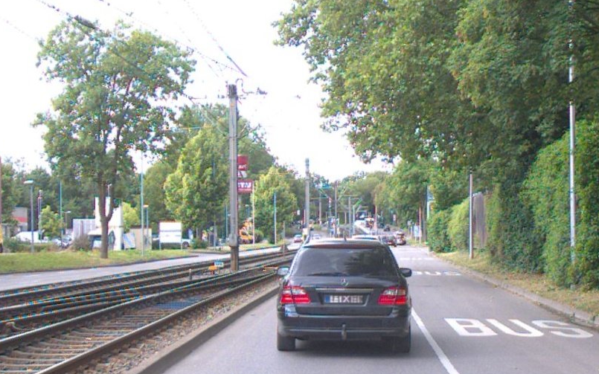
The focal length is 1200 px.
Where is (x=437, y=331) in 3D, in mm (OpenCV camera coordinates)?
(2255, 2242, 19381)

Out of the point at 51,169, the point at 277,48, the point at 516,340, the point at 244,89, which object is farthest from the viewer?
the point at 51,169

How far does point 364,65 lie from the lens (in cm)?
3712

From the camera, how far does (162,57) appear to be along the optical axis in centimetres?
7492

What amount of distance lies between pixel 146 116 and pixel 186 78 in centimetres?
360

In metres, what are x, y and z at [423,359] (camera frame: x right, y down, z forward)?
(1.56, 2.07, 15.06)

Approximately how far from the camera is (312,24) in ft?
142

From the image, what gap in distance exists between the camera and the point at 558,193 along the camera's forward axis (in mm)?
31665

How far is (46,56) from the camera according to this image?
7489 cm

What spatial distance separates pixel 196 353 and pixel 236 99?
121 ft

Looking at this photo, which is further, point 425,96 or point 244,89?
point 244,89

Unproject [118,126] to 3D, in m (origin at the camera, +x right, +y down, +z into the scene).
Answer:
(-11.12, -3.52, 74.62)

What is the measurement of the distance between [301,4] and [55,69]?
35.1 metres

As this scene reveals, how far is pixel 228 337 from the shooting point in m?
18.0

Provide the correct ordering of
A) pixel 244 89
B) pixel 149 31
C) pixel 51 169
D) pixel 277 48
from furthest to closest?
1. pixel 149 31
2. pixel 51 169
3. pixel 244 89
4. pixel 277 48

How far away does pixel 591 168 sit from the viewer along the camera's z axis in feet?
93.9

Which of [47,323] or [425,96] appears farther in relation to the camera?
[425,96]

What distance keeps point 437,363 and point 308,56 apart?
3011cm

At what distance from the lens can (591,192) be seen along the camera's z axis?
93.5ft

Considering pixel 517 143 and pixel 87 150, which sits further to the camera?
pixel 87 150

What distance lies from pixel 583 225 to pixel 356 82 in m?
10.2

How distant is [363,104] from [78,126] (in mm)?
41475

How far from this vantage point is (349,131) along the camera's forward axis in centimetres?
4323
